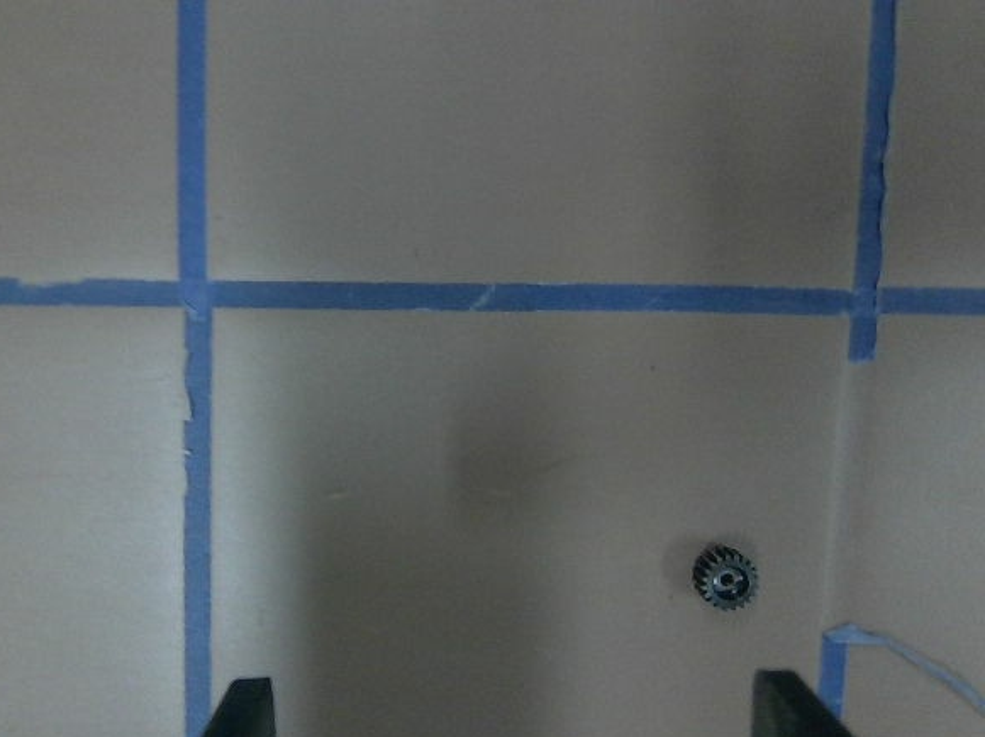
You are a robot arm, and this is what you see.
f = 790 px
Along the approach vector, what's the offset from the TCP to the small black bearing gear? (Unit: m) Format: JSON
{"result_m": 0.134}
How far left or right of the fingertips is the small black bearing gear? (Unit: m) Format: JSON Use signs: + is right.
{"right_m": 0.091}
